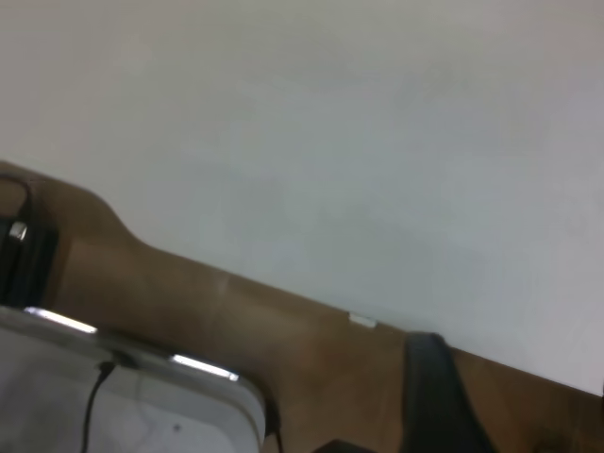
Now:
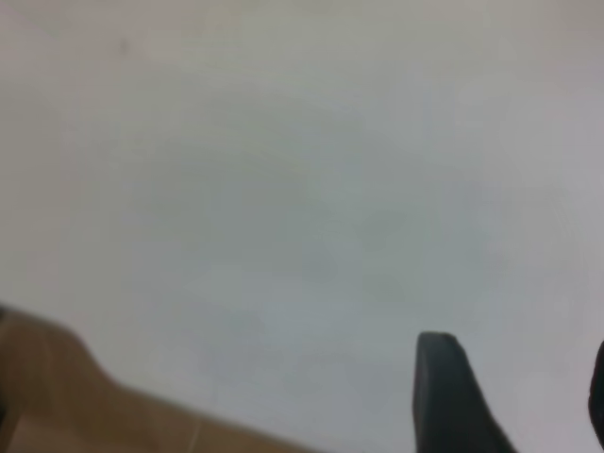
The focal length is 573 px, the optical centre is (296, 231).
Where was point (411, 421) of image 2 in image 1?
[436, 283]
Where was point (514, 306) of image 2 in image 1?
[558, 165]
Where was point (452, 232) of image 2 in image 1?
[498, 82]
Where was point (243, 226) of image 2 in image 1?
[264, 81]
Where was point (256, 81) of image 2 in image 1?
out of view
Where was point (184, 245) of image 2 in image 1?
[202, 103]
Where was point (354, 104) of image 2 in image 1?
out of view
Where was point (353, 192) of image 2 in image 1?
[388, 36]
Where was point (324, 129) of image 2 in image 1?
out of view
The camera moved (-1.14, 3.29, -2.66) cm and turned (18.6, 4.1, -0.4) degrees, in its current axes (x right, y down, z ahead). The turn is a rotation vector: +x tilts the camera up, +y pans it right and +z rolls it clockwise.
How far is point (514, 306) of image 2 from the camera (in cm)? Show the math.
In image 1: (558, 165)
Lens distortion: small
With the camera's turn undone = (558, 165) rotated by (-18.6, -4.1, 0.4) degrees = (513, 354)
Parallax in y = 354 − 306 = 48 px
Pixels from centre = 354 − 231 = 123 px
Depth = (focal length × move down − pixels from centre × move ahead) ÷ parallax = (573 × 3.29 − 123 × (-2.66)) ÷ 48 = (1885.17 − (-327.18)) ÷ 48 = 2212.35 ÷ 48 = 46.1 cm
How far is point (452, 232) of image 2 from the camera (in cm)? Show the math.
In image 1: (498, 82)
Lens distortion: small
With the camera's turn undone = (498, 82) rotated by (-18.6, -4.1, 0.4) degrees = (448, 274)
Parallax in y = 274 − 232 = 42 px
Pixels from centre = 274 − 231 = 43 px
Depth = (focal length × move down − pixels from centre × move ahead) ÷ parallax = (573 × 3.29 − 43 × (-2.66)) ÷ 42 = (1885.17 − (-114.38)) ÷ 42 = 1999.55 ÷ 42 = 47.6 cm
